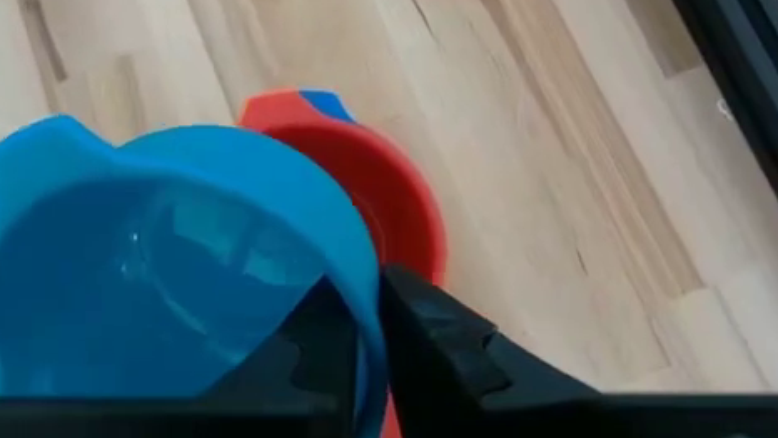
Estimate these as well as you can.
Getting the light blue measuring cup at (167, 278) to the red cup at (374, 186) means moving it which way on screen, right or left?

right

The direction from the light blue measuring cup at (167, 278) to the red cup at (374, 186) in the image: down or up?

up

